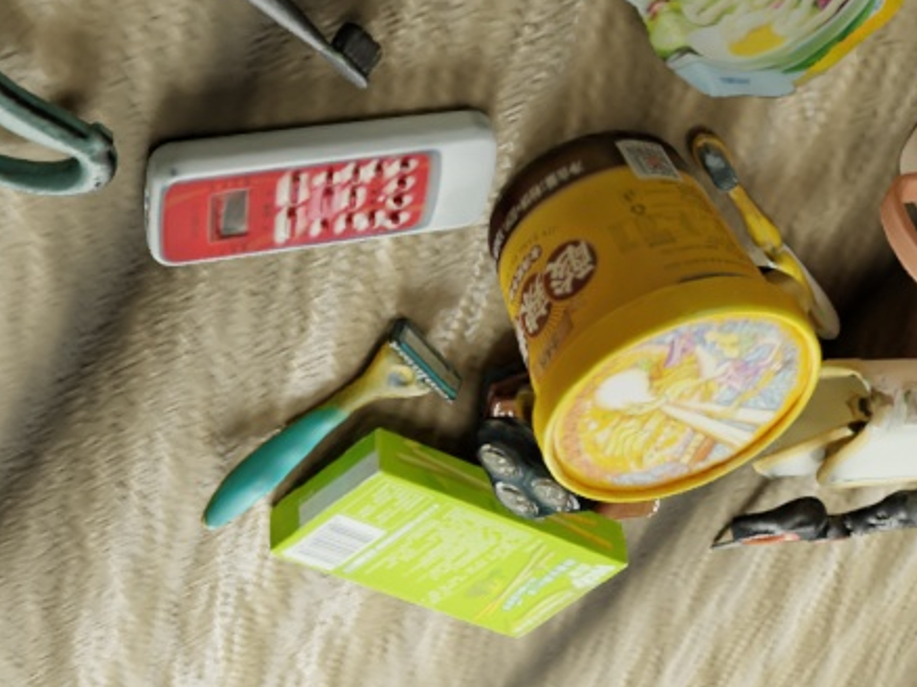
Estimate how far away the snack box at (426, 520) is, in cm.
92.4
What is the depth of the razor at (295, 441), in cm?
85.1
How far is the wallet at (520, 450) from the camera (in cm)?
93.3
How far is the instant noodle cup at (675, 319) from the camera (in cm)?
79.1
